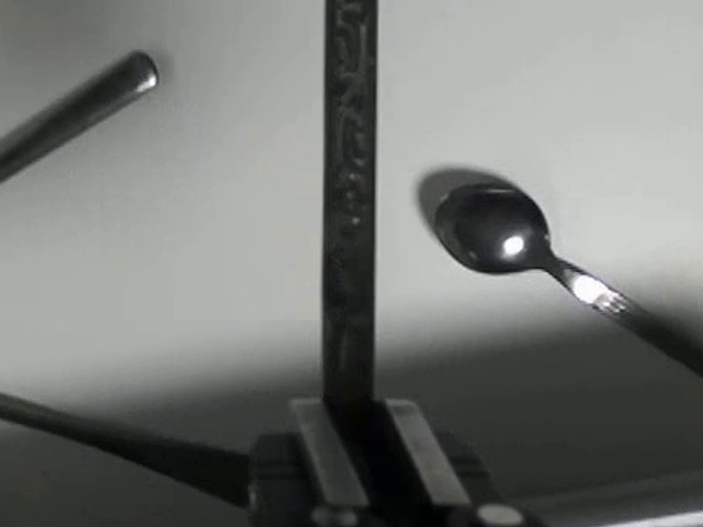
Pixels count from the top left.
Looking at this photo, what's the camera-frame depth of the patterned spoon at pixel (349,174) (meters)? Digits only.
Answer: 0.169
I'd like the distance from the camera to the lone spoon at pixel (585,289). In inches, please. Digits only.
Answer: 15.0
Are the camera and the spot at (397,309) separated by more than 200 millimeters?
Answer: Yes
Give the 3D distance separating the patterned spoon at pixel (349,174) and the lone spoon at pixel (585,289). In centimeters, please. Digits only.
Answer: 22.7
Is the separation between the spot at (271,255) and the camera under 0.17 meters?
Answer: No
